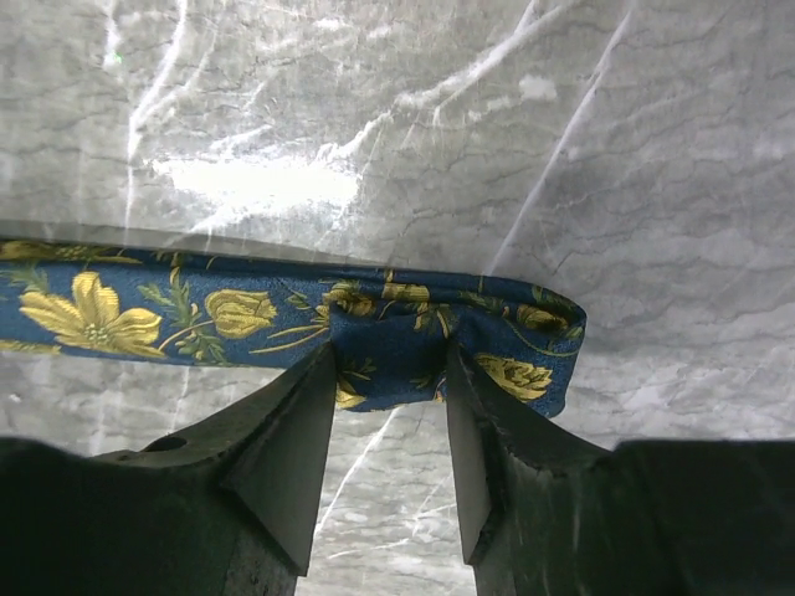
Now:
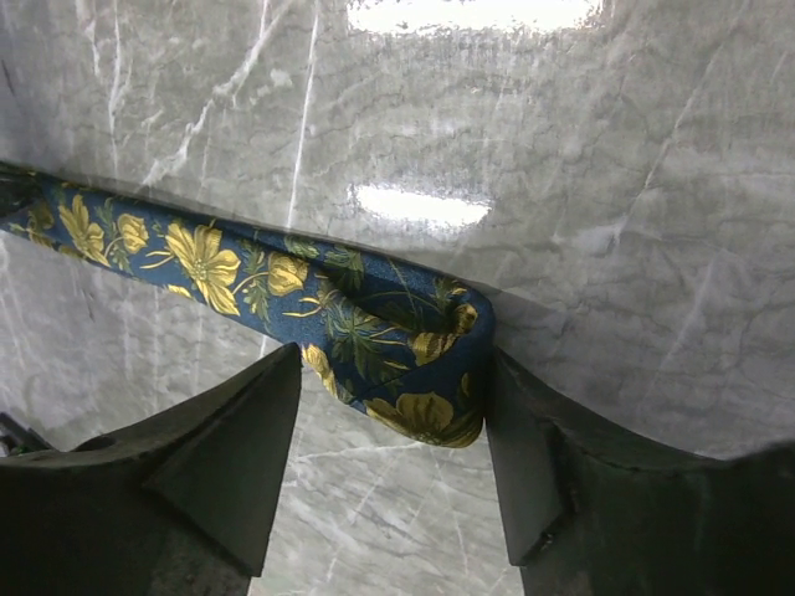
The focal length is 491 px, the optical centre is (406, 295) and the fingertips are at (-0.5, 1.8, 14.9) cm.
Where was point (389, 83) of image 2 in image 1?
[714, 101]
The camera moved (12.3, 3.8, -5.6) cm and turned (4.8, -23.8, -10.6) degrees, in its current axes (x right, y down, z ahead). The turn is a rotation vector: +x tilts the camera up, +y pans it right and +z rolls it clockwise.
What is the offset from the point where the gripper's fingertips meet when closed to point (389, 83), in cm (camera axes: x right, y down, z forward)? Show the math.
In image 1: (714, 101)
Lens distortion: small
With the camera's turn undone = (714, 101) rotated by (-4.8, 23.8, 10.6) degrees = (1161, 173)
Disparity in x = 1161 - 389 = 772 px
Pixels from centre = 1161 - 406 = 755 px
Depth = (focal length · move right - pixels from centre · move ahead) / disparity = (491 · 12.3 - 755 · (-5.6)) / 772 = (6039.3 - (-4228)) / 772 = 10267.3 / 772 = 13.3 cm
Right of the camera = (x - centre x) · depth / focal length = (389 - 406) · 13.3 / 491 = -0.5 cm
Down from the camera = (y - centre y) · depth / focal length = (83 - 295) · 13.3 / 491 = -5.7 cm
Offset = (right, down, depth) - fingertips = (-0.5, -5.7, 13.3) - (-0.5, 1.8, 14.9) = (0.0, -7.5, -1.6) cm
Between the fingers? no
